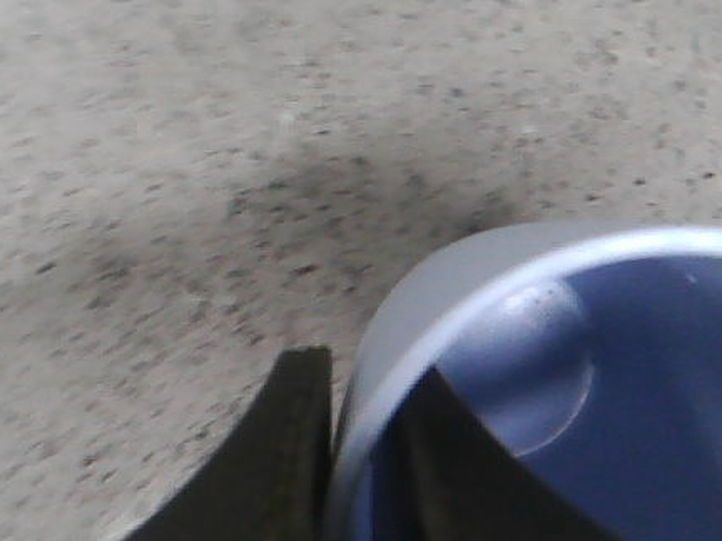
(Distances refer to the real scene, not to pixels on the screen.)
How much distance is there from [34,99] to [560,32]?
0.137 meters

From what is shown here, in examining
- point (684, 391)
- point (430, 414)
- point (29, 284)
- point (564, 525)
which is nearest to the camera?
point (564, 525)

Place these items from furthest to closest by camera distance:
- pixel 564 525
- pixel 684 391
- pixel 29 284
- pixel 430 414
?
pixel 29 284
pixel 684 391
pixel 430 414
pixel 564 525

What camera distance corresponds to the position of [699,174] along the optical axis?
218mm

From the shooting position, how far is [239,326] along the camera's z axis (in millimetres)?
205

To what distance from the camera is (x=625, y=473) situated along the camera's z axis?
0.553ft

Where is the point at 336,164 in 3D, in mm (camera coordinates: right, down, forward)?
(-6, -27, 209)

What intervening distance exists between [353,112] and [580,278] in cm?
7.3

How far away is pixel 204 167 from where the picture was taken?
20.5 centimetres

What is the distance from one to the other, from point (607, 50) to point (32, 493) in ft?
0.600

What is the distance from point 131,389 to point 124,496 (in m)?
0.025

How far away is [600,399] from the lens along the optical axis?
0.599ft

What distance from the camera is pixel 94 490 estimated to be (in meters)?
0.201

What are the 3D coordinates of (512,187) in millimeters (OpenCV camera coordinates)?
(39, -22, 213)

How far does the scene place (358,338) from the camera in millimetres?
208

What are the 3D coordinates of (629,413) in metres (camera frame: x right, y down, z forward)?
(0.055, 0.029, 0.173)

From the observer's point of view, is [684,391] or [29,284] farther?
[29,284]

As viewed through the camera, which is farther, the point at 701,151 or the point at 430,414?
the point at 701,151

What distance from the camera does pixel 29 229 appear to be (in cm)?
20.1

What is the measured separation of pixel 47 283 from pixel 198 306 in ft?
0.120

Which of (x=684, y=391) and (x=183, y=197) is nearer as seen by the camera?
(x=684, y=391)

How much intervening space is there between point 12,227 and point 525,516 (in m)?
0.162

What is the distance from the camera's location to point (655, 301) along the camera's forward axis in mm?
157
